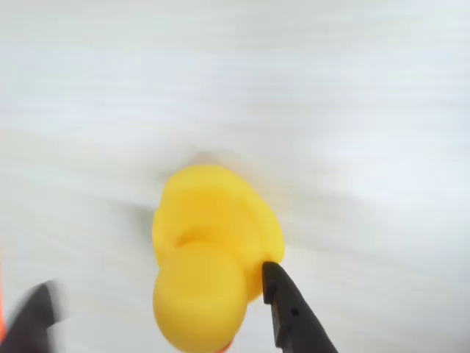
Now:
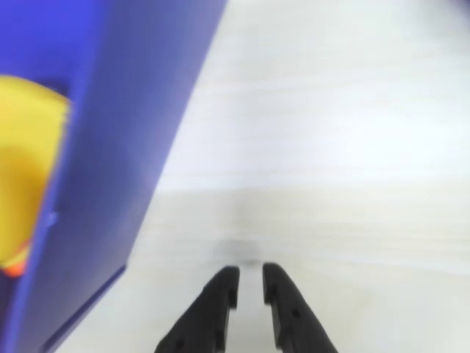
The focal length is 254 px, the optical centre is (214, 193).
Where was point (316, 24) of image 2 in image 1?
out of view
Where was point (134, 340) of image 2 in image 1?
out of view
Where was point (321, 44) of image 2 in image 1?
out of view
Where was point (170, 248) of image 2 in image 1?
out of view
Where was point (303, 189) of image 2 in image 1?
out of view
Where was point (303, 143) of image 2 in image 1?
out of view
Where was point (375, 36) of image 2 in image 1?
out of view
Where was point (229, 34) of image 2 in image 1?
out of view
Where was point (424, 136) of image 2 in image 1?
out of view
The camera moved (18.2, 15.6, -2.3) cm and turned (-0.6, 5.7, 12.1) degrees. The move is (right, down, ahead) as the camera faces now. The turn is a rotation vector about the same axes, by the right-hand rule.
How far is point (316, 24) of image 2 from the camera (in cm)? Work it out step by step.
In image 1: out of view, so can't triangulate
Depth by eye ≈ 11.8 cm
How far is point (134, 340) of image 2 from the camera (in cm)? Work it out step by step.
In image 1: out of view, so can't triangulate
Depth by eye ≈ 13.2 cm
